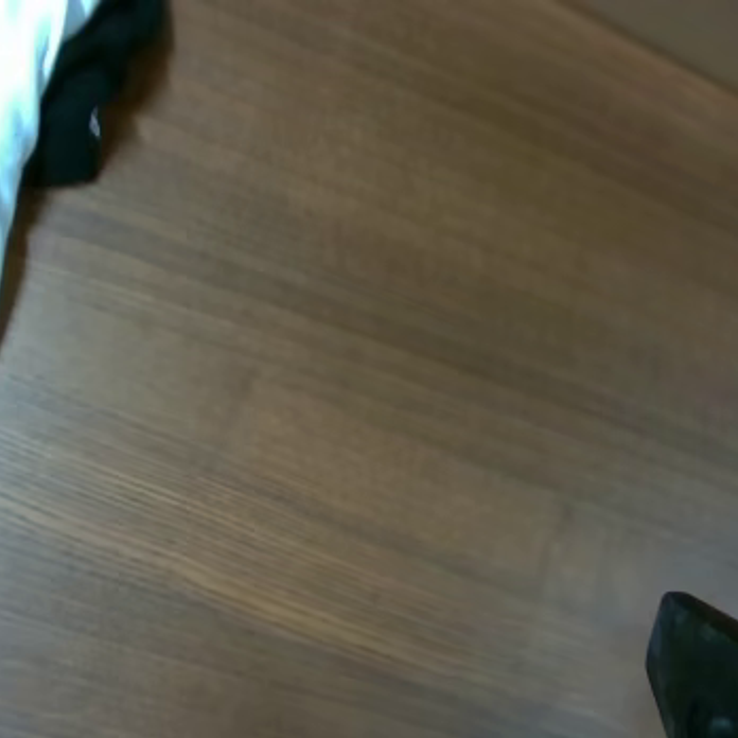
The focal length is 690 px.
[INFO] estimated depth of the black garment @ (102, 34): 31 centimeters
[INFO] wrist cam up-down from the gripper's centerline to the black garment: 8 centimeters up
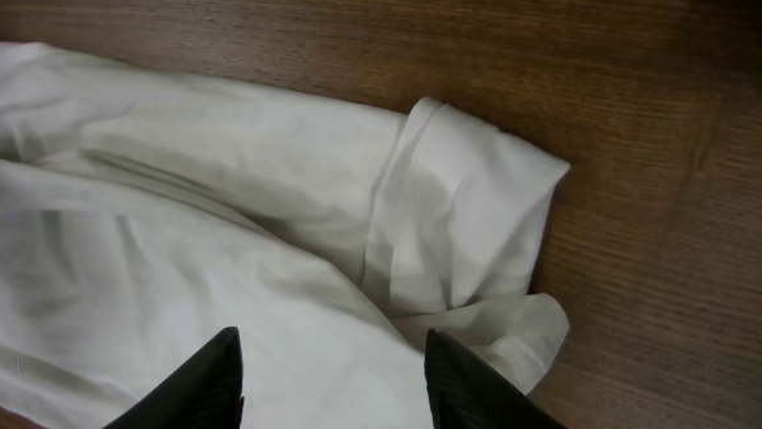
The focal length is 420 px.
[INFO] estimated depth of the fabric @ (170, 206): 25 centimeters
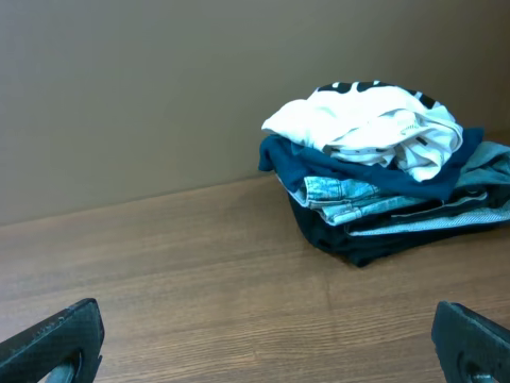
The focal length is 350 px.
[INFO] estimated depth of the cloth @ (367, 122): 40 centimeters
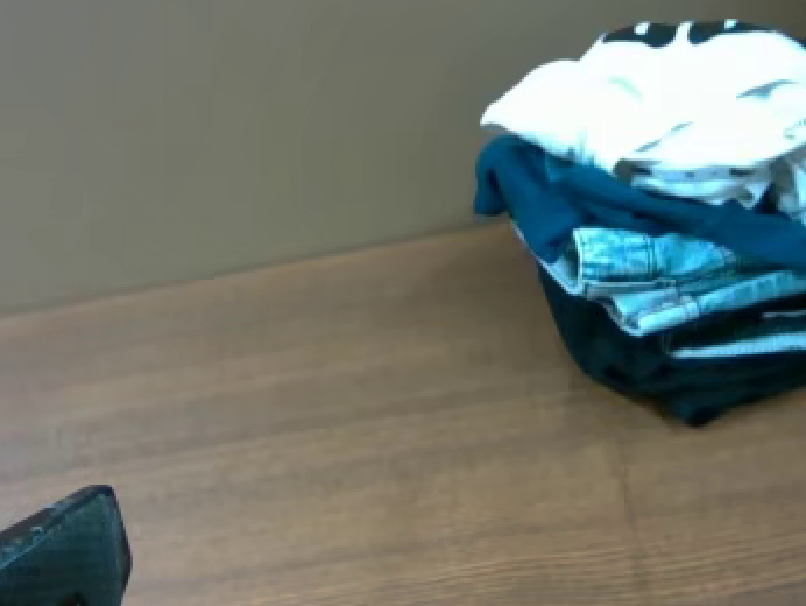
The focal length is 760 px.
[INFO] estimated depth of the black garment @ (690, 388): 39 centimeters
